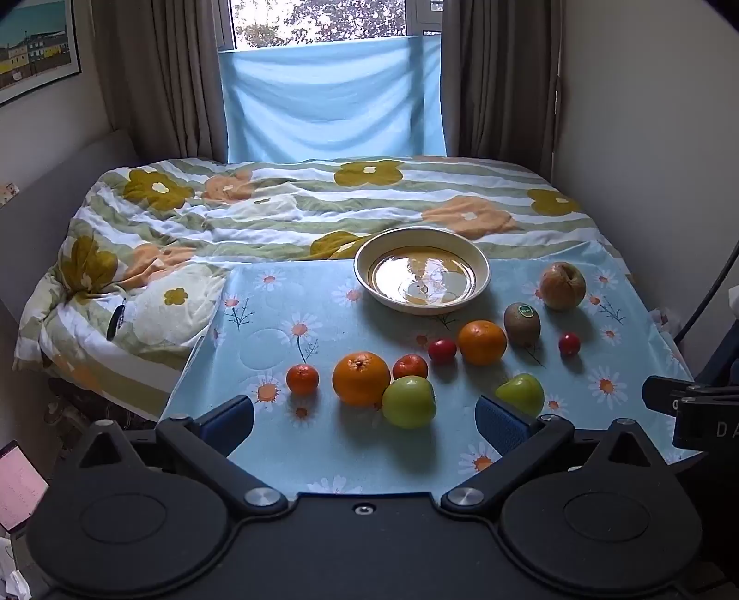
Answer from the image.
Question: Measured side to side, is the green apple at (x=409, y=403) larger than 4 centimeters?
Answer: yep

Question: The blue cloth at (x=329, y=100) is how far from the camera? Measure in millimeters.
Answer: I'd say 1434 millimeters.

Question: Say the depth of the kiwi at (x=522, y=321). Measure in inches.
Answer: Looks like 15.5 inches.

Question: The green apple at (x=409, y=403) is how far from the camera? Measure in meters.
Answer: 0.317 meters or so.

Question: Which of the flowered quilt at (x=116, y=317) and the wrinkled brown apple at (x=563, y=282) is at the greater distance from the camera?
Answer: The farther one is the flowered quilt.

